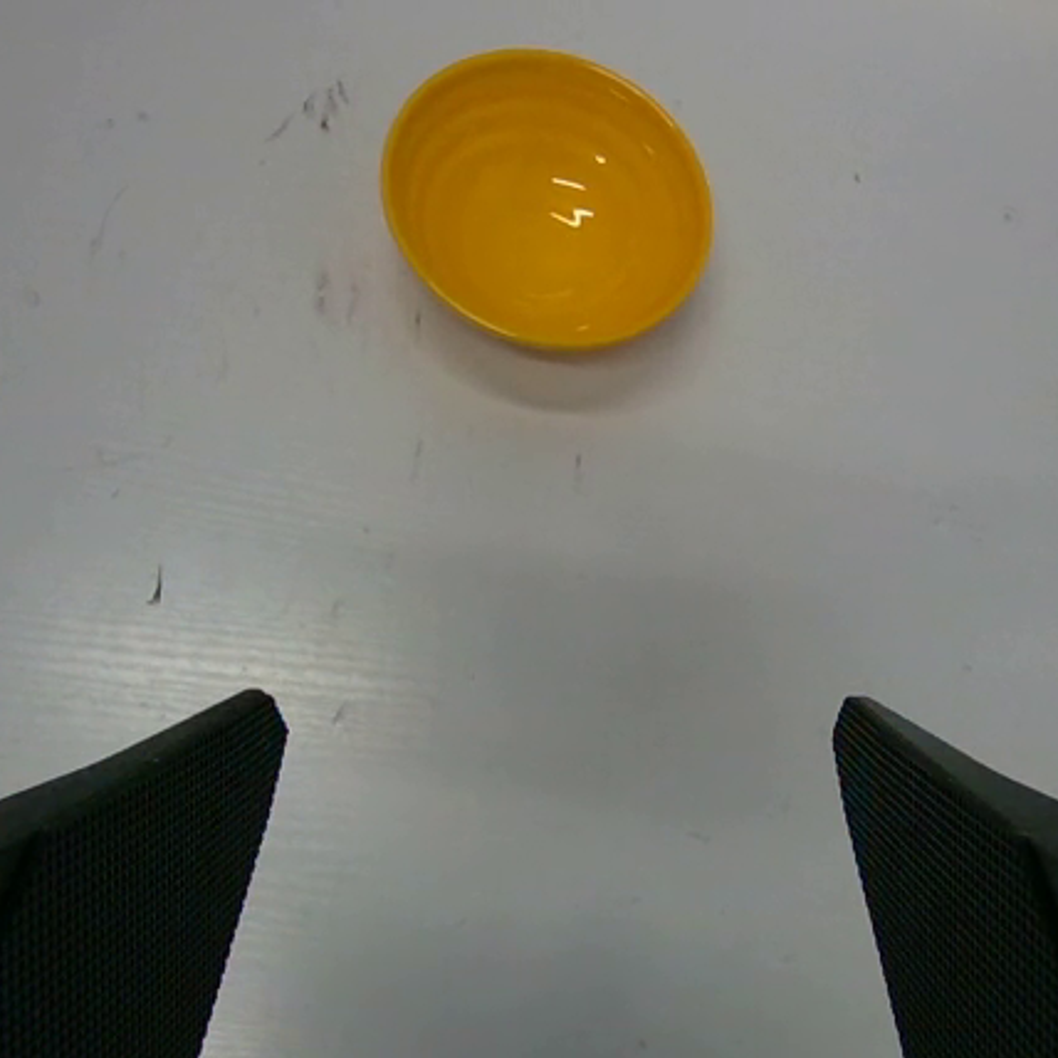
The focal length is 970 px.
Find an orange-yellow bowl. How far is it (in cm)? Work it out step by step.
Position in the image: (542, 186)
Endpoints: (394, 123), (697, 275)
Size in pixels = √((697 − 394)² + (275 − 123)²) = 339 px
Physical size ≈ 12.5 cm
Distance from the camera = focal length × physical size / size in pixels = 970 × 12.5 / 339 = 35.8 cm
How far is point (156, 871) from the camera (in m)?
0.108
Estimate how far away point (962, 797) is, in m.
0.100
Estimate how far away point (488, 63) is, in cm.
36.7
